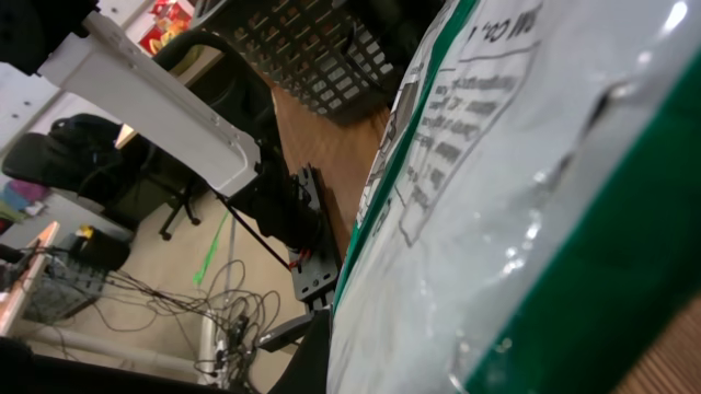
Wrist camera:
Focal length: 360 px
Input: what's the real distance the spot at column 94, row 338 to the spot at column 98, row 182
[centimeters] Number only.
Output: 110
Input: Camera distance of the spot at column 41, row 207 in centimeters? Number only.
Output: 217
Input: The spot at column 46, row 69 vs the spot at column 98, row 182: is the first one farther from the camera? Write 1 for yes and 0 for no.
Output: 0
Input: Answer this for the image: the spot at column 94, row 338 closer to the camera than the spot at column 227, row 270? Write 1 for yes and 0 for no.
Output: 1
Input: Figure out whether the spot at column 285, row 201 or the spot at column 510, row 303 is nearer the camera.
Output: spot at column 510, row 303
